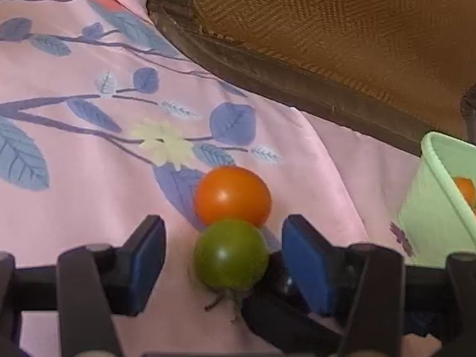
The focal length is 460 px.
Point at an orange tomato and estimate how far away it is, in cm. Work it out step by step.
Pixel: (231, 191)
Edge pixels: (195, 195), (270, 197)
Size in the image = √((270 − 195)² + (197 − 195)²) = 75 px
Real size ≈ 3.2 cm
Distance = focal length × real size / size in the image = 460 × 3.2 / 75 = 19.6 cm
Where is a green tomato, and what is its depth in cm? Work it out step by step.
Pixel: (231, 255)
Edge pixels: (193, 255), (268, 255)
Size in the image = 268 − 193 = 75 px
Real size ≈ 2.8 cm
Distance = focal length × real size / size in the image = 460 × 2.8 / 75 = 17.2 cm
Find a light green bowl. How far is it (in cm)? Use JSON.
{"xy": [437, 219], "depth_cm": 24.8}
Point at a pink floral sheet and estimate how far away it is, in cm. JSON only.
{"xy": [28, 124], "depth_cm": 18.1}
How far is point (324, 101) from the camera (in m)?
0.35
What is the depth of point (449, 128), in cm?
45.0
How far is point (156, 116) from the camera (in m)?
0.24
